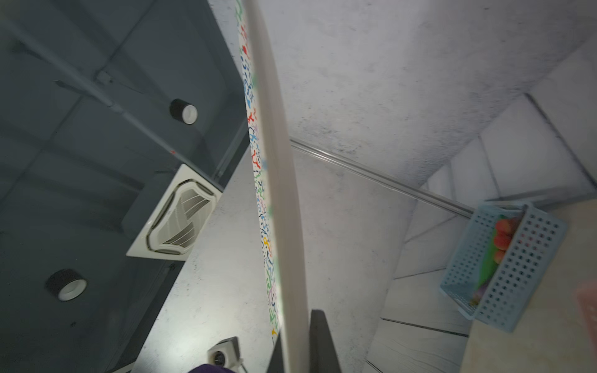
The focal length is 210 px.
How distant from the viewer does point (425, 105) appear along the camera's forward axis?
1.497 ft

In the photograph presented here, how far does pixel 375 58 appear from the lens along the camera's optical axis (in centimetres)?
42.3

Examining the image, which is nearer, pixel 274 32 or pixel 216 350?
pixel 216 350

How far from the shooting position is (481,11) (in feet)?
0.979

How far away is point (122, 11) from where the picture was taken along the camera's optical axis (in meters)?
1.405

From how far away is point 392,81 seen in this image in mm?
448

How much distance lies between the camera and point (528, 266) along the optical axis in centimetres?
44.9

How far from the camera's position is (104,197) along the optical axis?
5.519 feet

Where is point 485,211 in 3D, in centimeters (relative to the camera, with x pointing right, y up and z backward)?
(54.7, -3.9, -60.1)

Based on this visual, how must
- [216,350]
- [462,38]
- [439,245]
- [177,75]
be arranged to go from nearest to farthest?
[216,350] < [462,38] < [439,245] < [177,75]

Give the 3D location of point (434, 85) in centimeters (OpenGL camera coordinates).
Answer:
(27.4, 20.6, -41.2)

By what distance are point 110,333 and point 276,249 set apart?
109.50 inches

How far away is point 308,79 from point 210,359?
0.576m

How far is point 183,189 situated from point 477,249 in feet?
5.973

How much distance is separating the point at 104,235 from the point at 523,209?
8.264ft

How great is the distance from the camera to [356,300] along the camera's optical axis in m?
0.660

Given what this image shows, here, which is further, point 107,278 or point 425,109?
point 107,278
